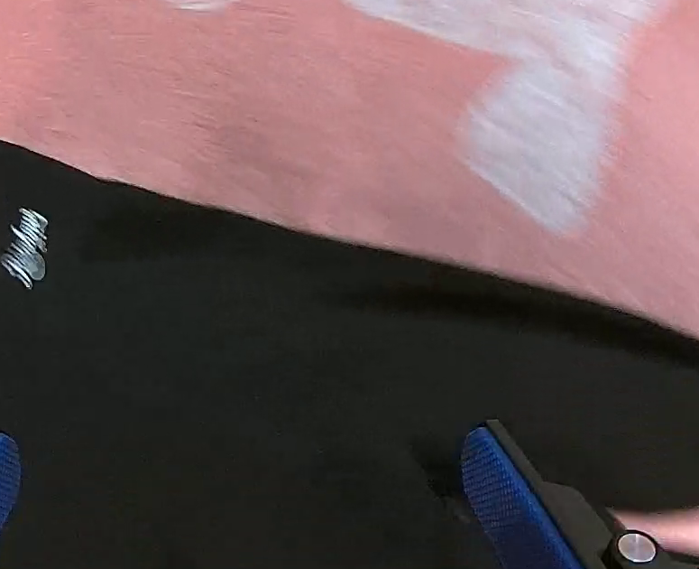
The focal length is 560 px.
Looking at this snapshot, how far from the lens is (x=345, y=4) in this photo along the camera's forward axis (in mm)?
295

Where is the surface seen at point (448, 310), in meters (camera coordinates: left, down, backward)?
(-0.063, 0.016, -0.348)

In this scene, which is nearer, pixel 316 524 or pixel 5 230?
pixel 316 524

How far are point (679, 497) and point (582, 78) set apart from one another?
270 millimetres

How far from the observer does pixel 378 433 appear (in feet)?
0.823

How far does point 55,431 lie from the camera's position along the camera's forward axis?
0.642ft

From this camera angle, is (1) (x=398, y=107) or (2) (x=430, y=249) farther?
(2) (x=430, y=249)

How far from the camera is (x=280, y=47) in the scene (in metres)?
0.298

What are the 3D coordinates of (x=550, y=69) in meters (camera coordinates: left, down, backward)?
(-0.133, -0.133, -0.323)

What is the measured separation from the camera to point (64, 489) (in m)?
0.179

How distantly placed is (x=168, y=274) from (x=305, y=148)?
0.110 metres

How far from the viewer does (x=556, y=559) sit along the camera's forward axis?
0.078 meters

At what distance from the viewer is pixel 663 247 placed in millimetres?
382

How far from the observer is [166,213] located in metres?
0.305

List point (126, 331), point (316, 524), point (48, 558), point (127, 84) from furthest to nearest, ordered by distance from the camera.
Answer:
1. point (127, 84)
2. point (126, 331)
3. point (316, 524)
4. point (48, 558)

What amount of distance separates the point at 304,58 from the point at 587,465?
0.913 feet

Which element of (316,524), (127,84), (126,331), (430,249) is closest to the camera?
(316,524)

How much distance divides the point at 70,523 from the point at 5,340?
94mm

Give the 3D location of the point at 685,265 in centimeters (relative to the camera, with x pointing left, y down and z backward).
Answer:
(-27.3, -1.4, -39.1)

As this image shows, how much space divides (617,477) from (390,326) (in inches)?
6.40

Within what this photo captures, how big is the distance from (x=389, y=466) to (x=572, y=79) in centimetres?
26.2

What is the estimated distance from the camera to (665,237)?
379mm

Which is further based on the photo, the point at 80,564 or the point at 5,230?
the point at 5,230
